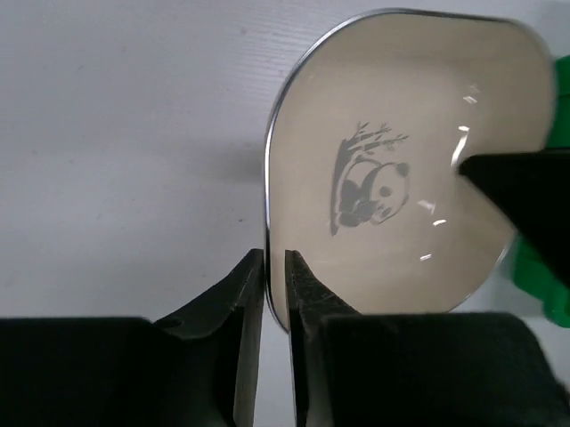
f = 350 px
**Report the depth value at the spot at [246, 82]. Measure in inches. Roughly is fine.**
11 inches.

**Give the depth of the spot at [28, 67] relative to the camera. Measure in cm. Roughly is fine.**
25 centimetres.

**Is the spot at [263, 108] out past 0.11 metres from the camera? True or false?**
True.

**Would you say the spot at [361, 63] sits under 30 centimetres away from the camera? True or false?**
True.

